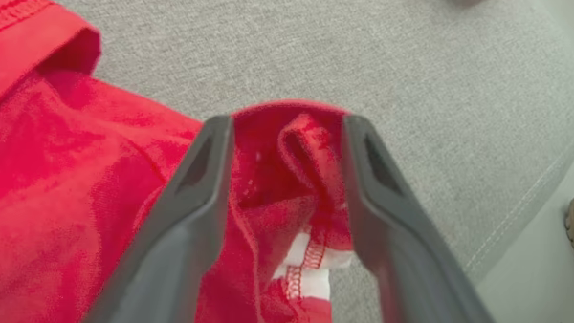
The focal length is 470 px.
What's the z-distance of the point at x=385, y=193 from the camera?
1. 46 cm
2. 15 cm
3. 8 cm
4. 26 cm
3. 8 cm
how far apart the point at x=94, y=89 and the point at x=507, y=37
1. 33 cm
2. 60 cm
1. 33 cm
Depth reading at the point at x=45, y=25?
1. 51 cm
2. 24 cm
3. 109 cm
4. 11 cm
4. 11 cm
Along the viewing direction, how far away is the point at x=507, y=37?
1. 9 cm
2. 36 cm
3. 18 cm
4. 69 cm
2. 36 cm
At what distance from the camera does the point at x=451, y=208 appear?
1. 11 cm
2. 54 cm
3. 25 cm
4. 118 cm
3. 25 cm
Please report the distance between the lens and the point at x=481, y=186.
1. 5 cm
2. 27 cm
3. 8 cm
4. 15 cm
2. 27 cm
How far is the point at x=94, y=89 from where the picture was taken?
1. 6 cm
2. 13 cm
2. 13 cm
